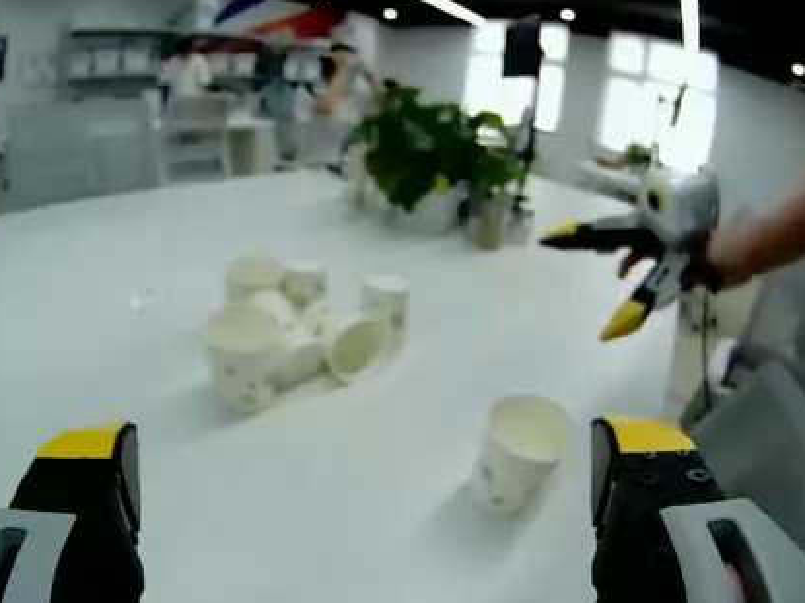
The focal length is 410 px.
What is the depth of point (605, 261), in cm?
83.8
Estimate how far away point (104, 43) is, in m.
3.656
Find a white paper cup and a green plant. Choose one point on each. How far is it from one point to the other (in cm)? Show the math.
White paper cup: at (525, 444), depth ≈ 24.3 cm
Green plant: at (422, 144), depth ≈ 75.6 cm
Difference across the image ≈ 32.9 cm
Depth difference = 75.6 - 24.3 = 51.3 cm
Straight-line distance = √(difference across the image² + depth difference²) = √(32.9² + 51.3²) = 60.9 cm
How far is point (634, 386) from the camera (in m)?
0.414
